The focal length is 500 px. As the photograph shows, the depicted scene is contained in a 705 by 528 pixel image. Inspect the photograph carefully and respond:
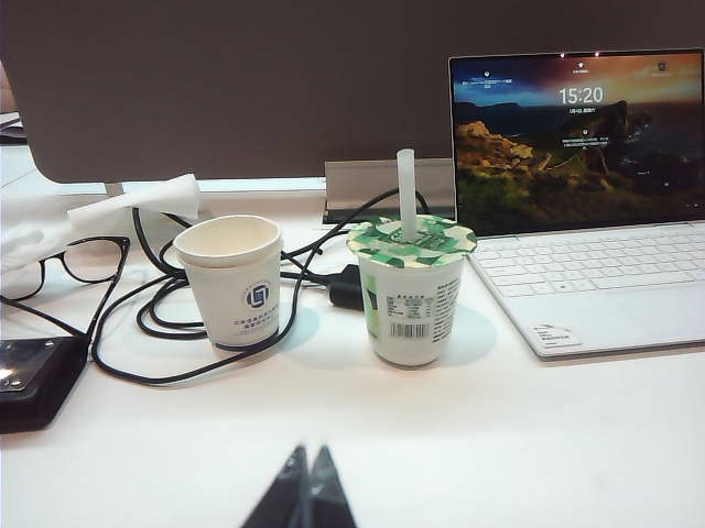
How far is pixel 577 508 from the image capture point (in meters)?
0.27

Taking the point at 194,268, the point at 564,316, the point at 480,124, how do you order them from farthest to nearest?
the point at 480,124 → the point at 564,316 → the point at 194,268

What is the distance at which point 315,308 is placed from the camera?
1.494 ft

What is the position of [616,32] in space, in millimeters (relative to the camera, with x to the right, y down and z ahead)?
(326, -299, 644)

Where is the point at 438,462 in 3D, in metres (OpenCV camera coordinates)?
(0.046, 0.117, 0.298)

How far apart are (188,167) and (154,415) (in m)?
0.48

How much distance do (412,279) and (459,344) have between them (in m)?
0.10

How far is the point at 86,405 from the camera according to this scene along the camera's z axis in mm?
352

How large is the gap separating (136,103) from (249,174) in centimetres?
17.6

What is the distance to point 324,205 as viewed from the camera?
0.70 m

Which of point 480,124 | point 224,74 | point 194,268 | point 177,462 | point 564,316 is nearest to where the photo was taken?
point 177,462

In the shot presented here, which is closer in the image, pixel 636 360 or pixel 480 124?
pixel 636 360

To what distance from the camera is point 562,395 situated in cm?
34.5

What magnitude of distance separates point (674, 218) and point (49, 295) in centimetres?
68.0

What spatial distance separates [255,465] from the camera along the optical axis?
0.30 m

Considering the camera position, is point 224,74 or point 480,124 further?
point 224,74

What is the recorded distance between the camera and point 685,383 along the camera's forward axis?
0.35m

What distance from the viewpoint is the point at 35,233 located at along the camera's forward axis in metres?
0.60

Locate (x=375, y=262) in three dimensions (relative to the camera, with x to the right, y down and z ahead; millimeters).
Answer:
(9, -2, 326)

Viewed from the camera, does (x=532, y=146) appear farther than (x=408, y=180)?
Yes

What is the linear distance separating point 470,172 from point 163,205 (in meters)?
0.34

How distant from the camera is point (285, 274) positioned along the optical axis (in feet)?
1.63

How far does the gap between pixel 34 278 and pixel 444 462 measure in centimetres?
45.7
